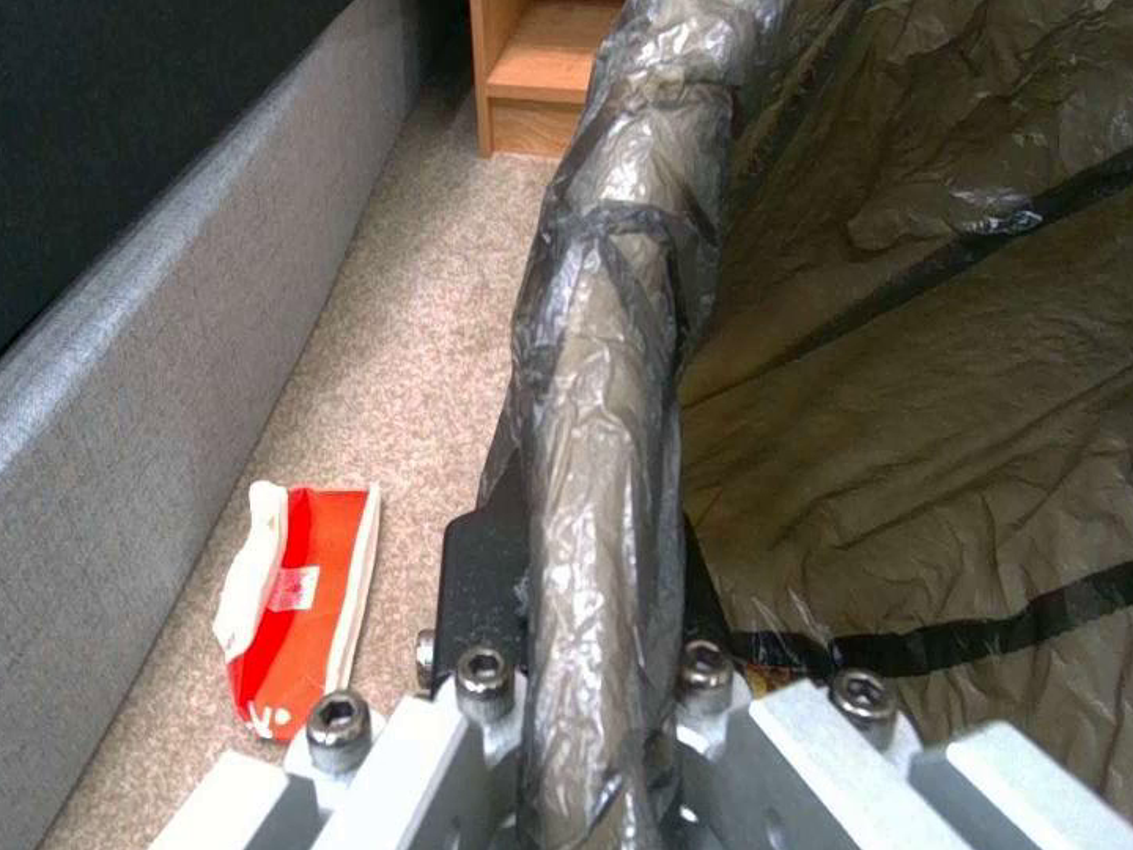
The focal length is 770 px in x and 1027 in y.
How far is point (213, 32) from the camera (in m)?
0.553
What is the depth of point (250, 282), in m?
0.618
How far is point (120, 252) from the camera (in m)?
0.520
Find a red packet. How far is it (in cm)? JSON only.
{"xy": [288, 619], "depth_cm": 54.3}
